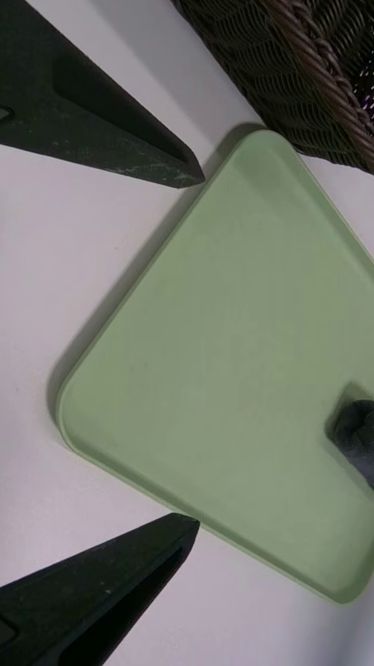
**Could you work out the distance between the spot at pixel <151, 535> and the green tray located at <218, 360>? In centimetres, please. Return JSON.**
{"value_cm": 22.4}

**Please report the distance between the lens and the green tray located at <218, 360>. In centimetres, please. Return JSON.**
{"value_cm": 33.3}

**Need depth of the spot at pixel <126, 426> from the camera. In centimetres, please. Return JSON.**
{"value_cm": 29.8}

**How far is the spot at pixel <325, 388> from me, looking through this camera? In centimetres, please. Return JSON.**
{"value_cm": 40.0}

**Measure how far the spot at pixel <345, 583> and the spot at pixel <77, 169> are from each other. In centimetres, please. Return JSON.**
{"value_cm": 44.8}

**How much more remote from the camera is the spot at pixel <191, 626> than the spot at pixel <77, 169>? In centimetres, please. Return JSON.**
{"value_cm": 8.3}

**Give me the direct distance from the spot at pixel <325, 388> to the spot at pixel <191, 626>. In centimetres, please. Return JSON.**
{"value_cm": 22.1}

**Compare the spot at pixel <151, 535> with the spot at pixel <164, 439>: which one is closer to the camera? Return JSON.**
{"value": "spot at pixel <151, 535>"}

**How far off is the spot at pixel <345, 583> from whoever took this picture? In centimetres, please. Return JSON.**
{"value_cm": 44.4}

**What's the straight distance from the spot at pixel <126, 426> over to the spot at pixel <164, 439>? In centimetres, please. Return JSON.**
{"value_cm": 3.3}

